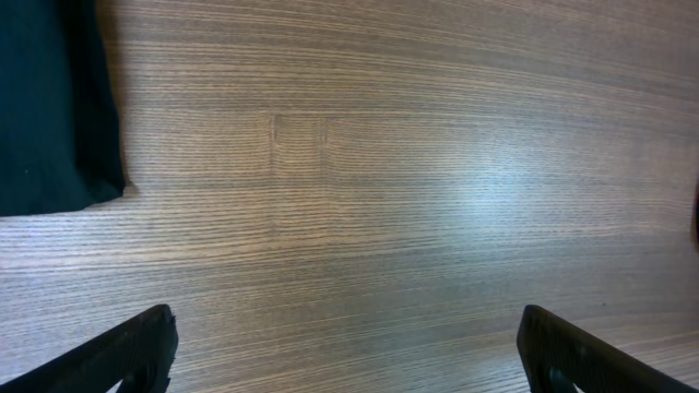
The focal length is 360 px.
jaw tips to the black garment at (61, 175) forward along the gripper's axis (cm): 10
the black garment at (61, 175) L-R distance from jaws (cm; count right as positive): -15
